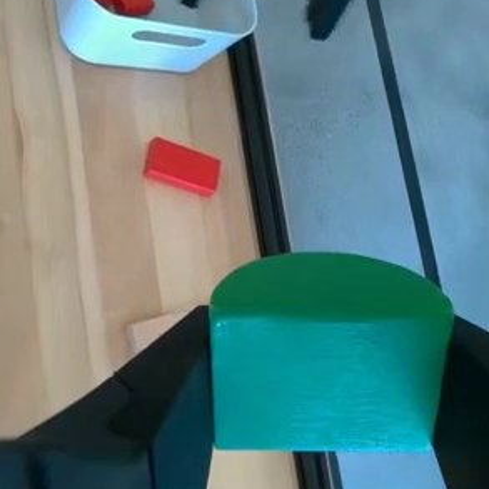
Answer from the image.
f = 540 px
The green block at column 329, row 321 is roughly 3.8 cm across.
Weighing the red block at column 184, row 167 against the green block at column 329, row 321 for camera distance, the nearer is the green block.
